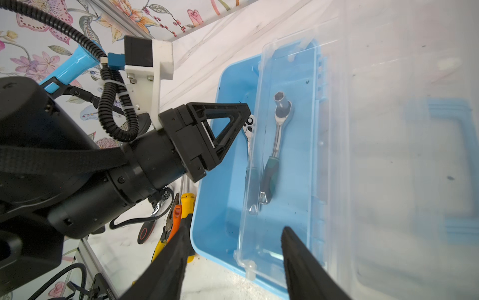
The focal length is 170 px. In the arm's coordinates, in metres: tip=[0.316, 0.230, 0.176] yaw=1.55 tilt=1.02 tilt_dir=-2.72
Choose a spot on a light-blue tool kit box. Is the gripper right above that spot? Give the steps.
Light-blue tool kit box: at (358, 168)
Spot straight below the gripper: (302, 227)
Gap right in the picture ≈ 0.076 m
Gap up in the picture ≈ 0.061 m
Picture right, in the arm's axes = (cos(yaw), sin(yaw)) = (cos(1.55), sin(1.55)) = (0.021, 1.000)
Picture up, in the arm's axes = (-sin(yaw), cos(yaw)) = (-1.000, 0.021)
Move = gap right * picture right + gap up * picture up = 0.076 * (0.021, 1.000) + 0.061 * (-1.000, 0.021) = (-0.059, 0.077) m
New position = tip + move = (0.316, 0.230) + (-0.059, 0.077) = (0.257, 0.307) m
Distance to move = sqrt((-0.059)^2 + 0.077^2) = 0.097 m
Lined up (within 0.02 m)? 0.097 >= 0.02, so no
